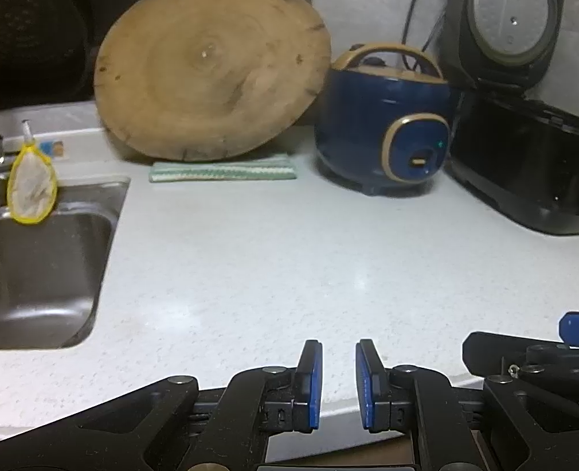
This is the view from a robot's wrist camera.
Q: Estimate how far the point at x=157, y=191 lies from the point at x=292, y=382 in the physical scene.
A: 56.8 centimeters
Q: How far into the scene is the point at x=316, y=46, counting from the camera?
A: 67.6 centimeters
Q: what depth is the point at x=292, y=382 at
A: 10.5 centimeters
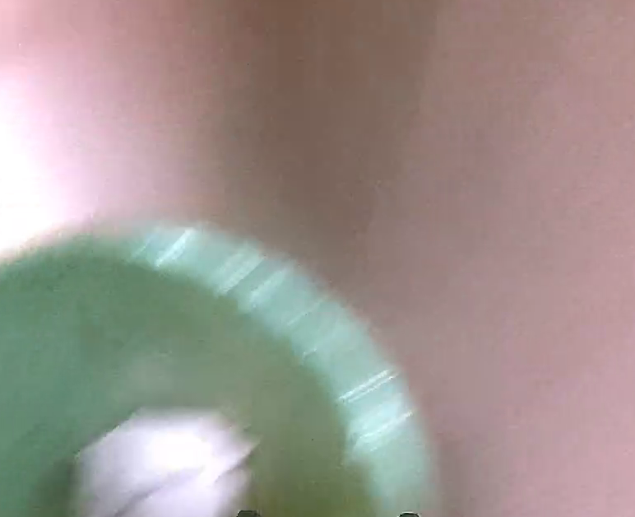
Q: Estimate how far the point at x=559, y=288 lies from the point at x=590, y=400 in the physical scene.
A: 3.7 centimeters
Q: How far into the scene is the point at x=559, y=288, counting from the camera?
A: 17.4 centimeters
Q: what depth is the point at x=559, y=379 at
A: 17.9 centimeters
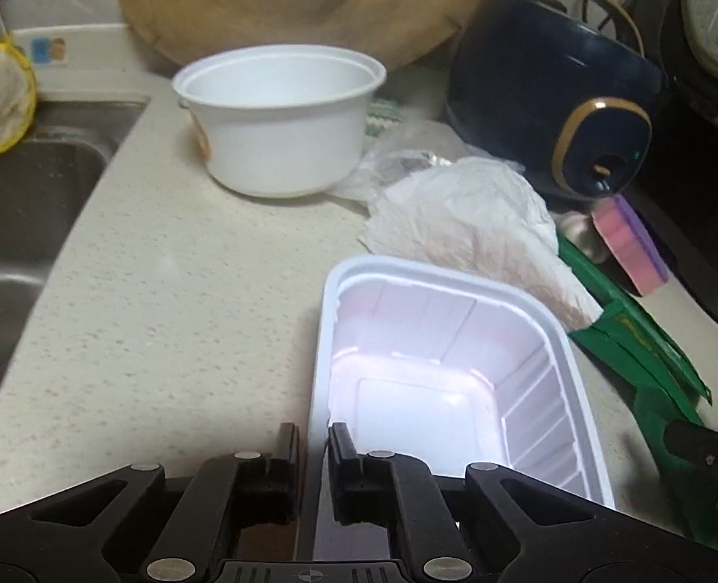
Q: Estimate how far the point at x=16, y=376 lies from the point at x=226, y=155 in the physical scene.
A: 19.1 centimeters
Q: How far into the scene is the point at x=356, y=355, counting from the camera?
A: 23.3 centimeters
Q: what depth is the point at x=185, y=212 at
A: 29.8 centimeters
